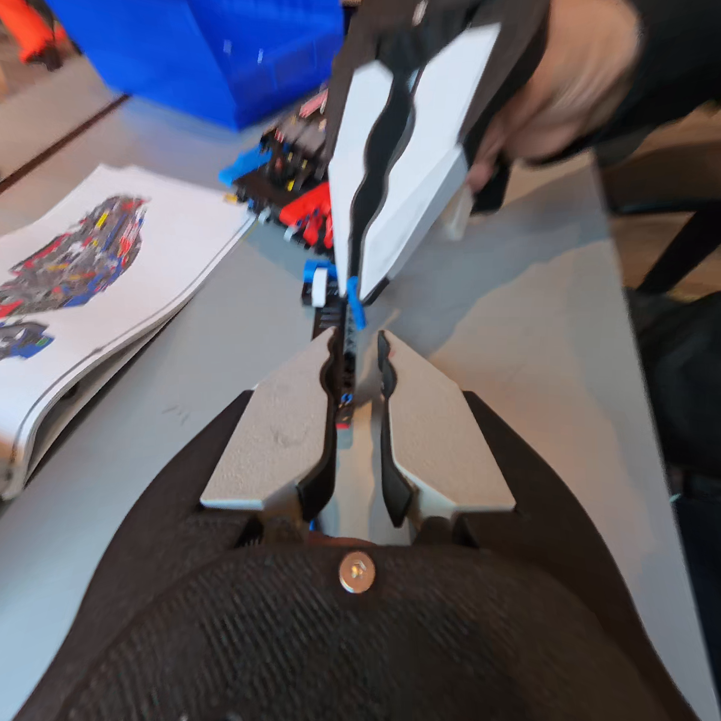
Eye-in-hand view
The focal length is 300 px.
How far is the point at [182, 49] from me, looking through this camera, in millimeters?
301 millimeters

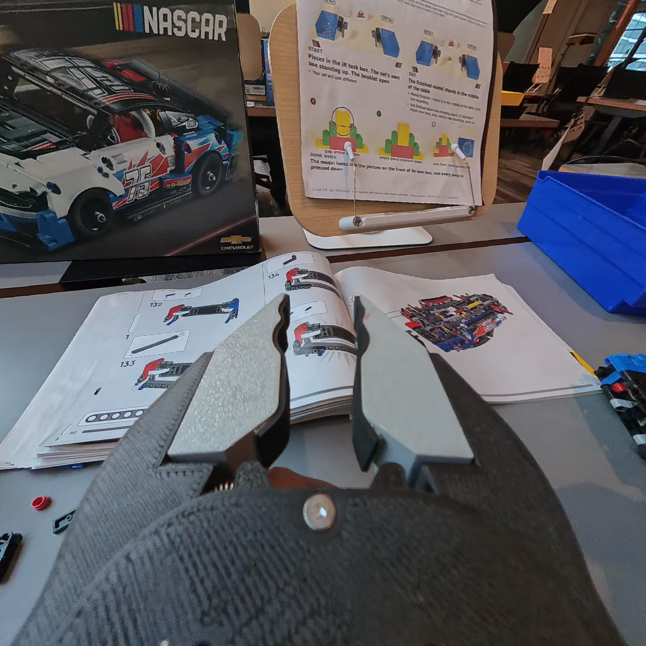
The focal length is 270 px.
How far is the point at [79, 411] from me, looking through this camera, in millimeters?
207 millimeters

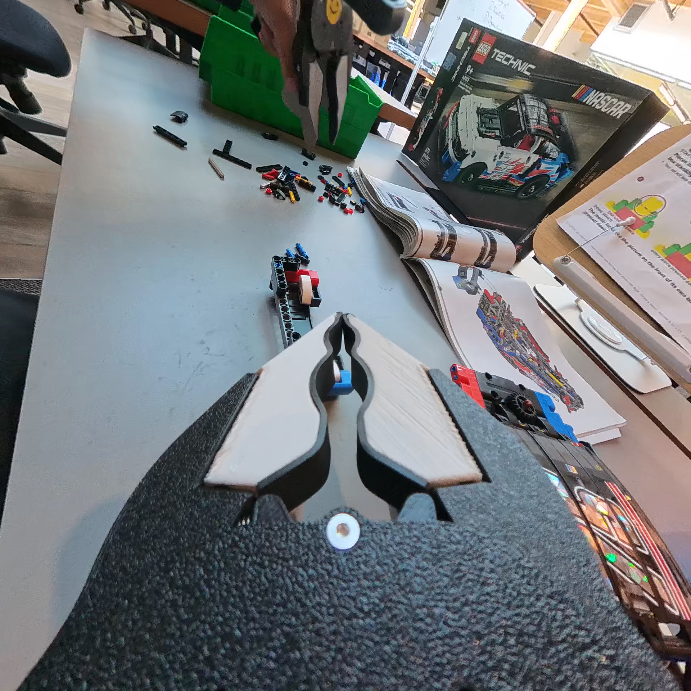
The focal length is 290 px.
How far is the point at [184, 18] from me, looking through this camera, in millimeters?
516 millimeters

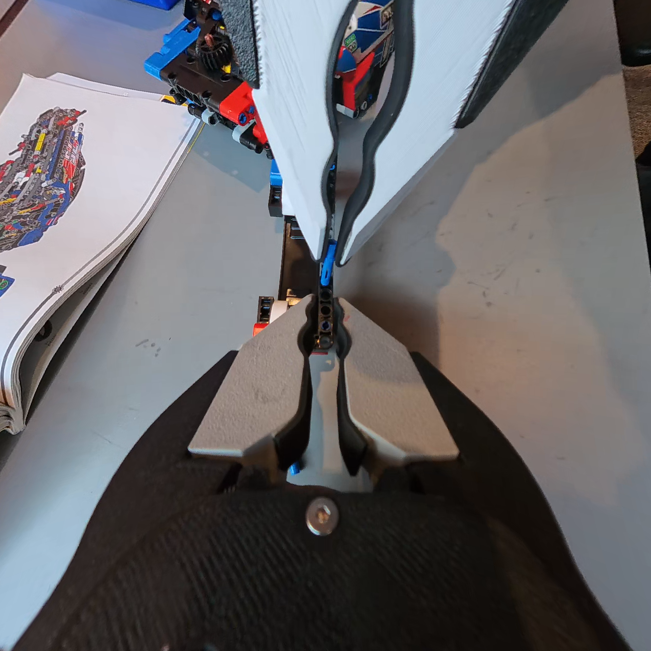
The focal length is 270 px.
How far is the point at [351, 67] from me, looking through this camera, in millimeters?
176 millimeters

